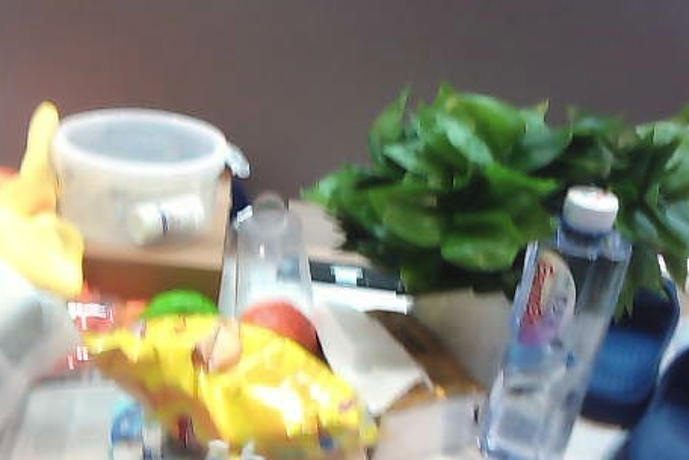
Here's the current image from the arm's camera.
1. Is the measured width of the yellow snack bag at (218, 379) above 2 inches?
(a) Yes (b) No
a
2. The plant stays put; if you carried the yellow snack bag at (218, 379) there, would you move it right or left across the image?
(a) left (b) right
b
3. In the photo, compared with the plant, is the yellow snack bag at (218, 379) down or up?
(a) down (b) up
a
